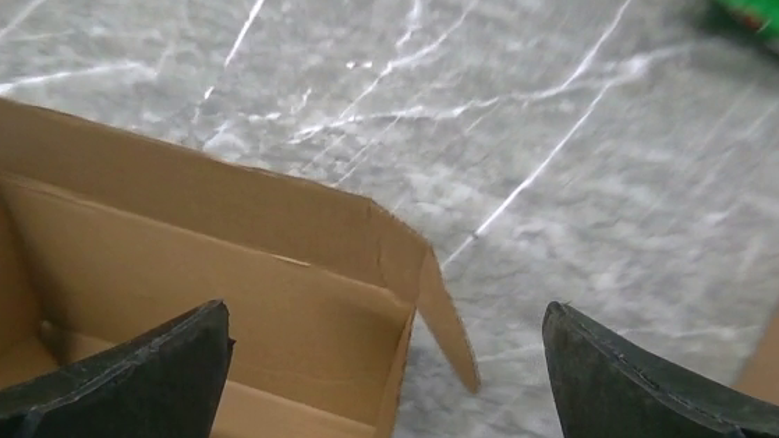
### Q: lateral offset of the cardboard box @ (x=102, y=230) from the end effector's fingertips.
11.2 cm to the left

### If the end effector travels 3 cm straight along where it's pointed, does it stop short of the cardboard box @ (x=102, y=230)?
Yes

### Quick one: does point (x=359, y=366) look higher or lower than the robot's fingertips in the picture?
Lower

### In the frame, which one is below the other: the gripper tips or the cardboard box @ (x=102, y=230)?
The gripper tips

